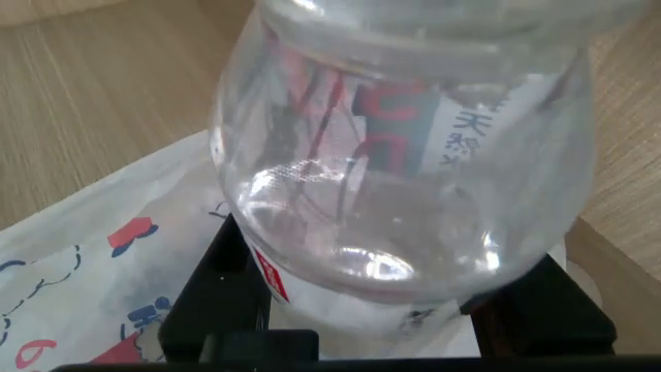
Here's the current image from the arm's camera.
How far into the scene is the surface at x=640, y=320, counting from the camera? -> The surface at x=640, y=320 sits about 26.2 cm away.
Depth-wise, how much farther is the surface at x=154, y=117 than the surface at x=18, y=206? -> It's 6.1 cm deeper.
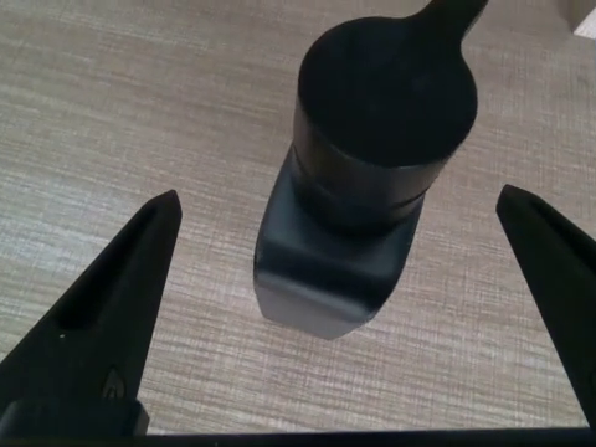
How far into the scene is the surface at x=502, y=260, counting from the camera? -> The surface at x=502, y=260 sits about 20.3 cm away.
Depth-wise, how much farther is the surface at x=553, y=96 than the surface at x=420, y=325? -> It's 5.2 cm deeper.
